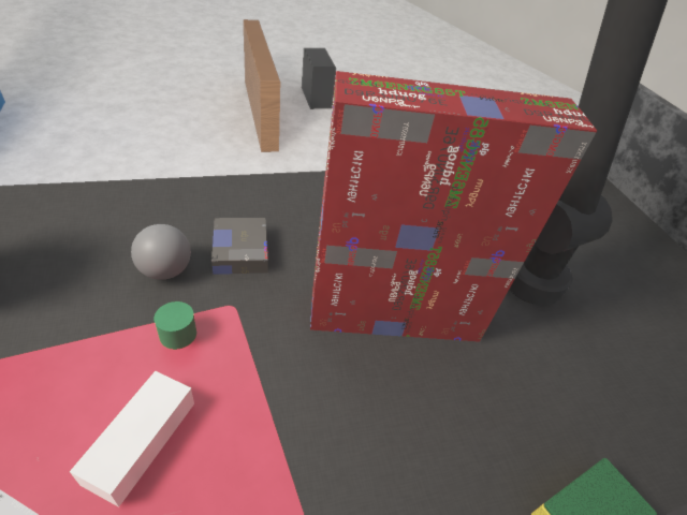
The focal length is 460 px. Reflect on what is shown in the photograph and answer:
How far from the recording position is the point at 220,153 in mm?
2124

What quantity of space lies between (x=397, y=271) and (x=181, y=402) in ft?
0.795

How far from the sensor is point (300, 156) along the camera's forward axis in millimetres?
2190

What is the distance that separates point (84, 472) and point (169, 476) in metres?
0.068

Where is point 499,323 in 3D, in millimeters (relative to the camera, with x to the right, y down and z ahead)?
(197, 83, 579)

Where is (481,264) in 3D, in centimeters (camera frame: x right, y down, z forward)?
(13.8, 0.7, 46.0)

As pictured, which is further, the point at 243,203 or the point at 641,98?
the point at 641,98

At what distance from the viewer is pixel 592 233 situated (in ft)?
1.761

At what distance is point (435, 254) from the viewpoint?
1.479 feet

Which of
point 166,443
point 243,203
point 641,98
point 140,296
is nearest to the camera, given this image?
point 166,443

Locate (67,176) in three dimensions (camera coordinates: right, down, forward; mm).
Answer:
(-1132, -332, 1878)

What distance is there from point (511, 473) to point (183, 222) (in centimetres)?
50.6

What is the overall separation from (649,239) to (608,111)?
0.381m

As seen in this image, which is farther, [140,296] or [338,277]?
[140,296]

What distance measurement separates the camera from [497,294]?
492mm

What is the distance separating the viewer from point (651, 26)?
42.2 centimetres

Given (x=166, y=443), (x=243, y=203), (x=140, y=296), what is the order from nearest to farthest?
(x=166, y=443) → (x=140, y=296) → (x=243, y=203)

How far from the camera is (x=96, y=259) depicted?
57.6cm

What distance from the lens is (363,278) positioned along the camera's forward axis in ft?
1.556

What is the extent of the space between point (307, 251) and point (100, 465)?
1.130ft

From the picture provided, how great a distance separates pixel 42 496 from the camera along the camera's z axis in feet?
1.258

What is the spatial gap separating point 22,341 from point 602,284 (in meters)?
0.729

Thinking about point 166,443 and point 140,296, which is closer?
point 166,443
